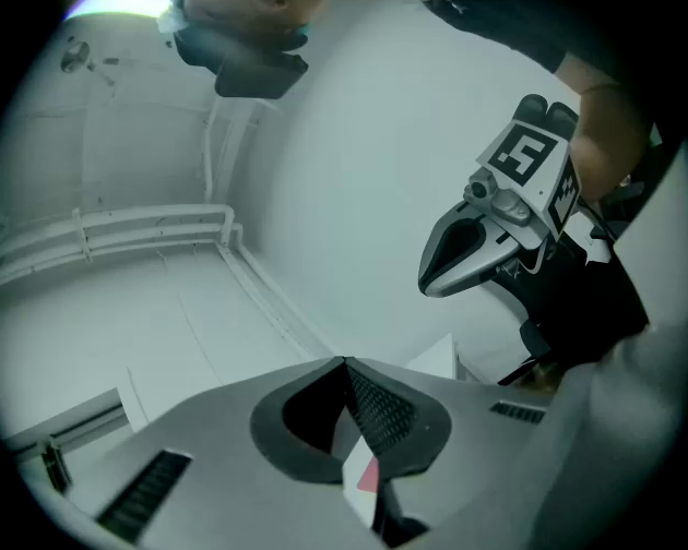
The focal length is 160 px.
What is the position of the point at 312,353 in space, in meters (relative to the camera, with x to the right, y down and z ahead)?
(-0.198, 0.498, 0.981)

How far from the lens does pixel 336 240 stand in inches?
43.60

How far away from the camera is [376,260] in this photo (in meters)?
1.01

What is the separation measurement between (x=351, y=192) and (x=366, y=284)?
0.61 m

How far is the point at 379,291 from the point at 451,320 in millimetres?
465

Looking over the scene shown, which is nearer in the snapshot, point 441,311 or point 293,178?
point 441,311

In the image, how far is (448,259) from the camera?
0.547ft

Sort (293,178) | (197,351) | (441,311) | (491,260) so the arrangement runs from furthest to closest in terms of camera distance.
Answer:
(293,178) → (441,311) → (197,351) → (491,260)

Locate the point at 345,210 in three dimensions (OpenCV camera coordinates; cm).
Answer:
(1.1, -43.1, 104.9)

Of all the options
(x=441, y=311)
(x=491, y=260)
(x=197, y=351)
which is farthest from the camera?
(x=441, y=311)

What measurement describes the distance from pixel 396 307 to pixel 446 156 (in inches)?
36.90

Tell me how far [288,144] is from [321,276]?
1178 millimetres

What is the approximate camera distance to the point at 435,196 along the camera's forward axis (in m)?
0.79

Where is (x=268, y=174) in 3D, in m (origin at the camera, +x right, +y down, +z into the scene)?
(-0.697, -0.933, 1.302)

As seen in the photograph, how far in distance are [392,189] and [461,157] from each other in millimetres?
438

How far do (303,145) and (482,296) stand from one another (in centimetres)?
162.6

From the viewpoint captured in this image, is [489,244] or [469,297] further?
[469,297]

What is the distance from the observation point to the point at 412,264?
3.009 feet

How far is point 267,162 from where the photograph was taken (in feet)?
4.23

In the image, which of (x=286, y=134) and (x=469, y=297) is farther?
(x=286, y=134)

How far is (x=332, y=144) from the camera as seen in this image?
3.308 ft

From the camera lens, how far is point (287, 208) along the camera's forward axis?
1.25 meters

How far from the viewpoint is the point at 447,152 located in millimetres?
709
